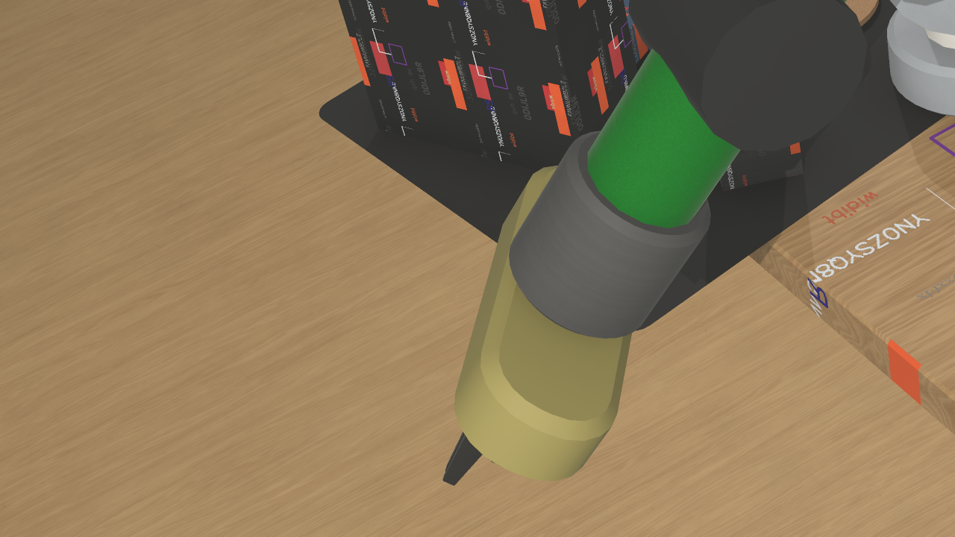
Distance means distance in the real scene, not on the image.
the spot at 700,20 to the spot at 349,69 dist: 2.02 m
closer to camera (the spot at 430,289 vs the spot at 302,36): the spot at 430,289
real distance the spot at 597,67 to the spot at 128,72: 1.69 m
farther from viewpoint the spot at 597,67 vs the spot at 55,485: the spot at 55,485
